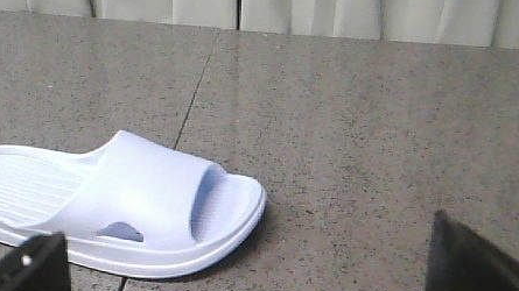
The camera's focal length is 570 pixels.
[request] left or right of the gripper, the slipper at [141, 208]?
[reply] left
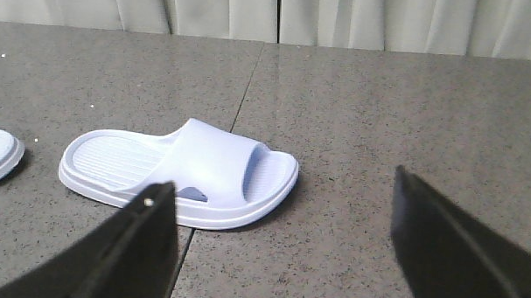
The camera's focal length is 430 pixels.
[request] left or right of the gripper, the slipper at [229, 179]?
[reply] left
